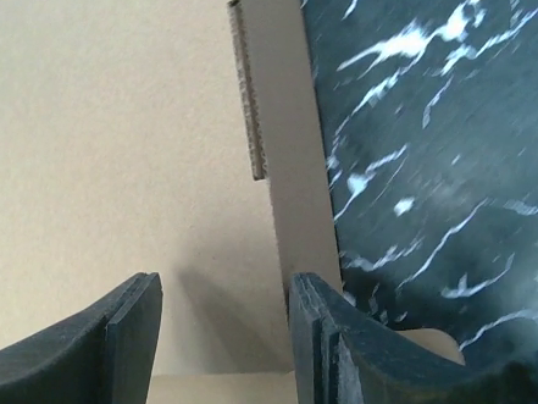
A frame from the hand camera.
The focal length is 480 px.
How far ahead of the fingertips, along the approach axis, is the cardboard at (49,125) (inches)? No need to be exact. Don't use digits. Three inches.
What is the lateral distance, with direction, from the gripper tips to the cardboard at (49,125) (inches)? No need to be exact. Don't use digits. Left by three inches.
